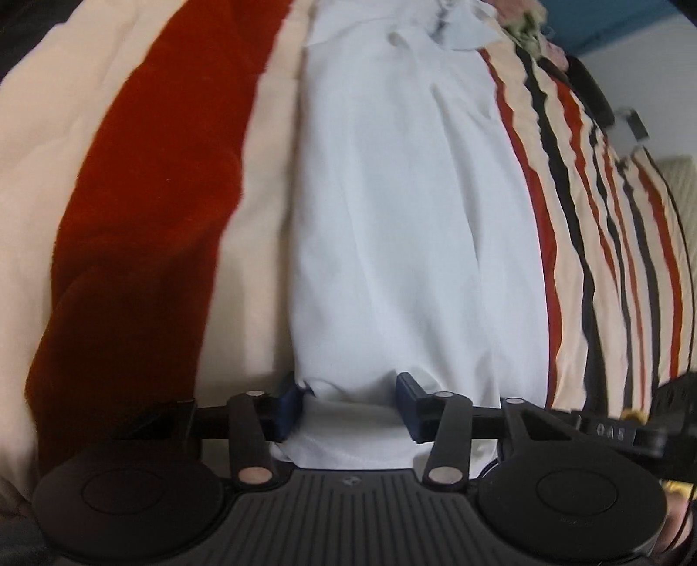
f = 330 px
### Where in the image can you see a white garment?
column 404, row 227

### Guess how far the spot at pixel column 130, row 66 is from the lens. Tell me briefly.
11.2cm or so.

### From this vantage point, how far off is the spot at pixel column 340, row 43? Tell me briefly.
Roughly 18.9cm.

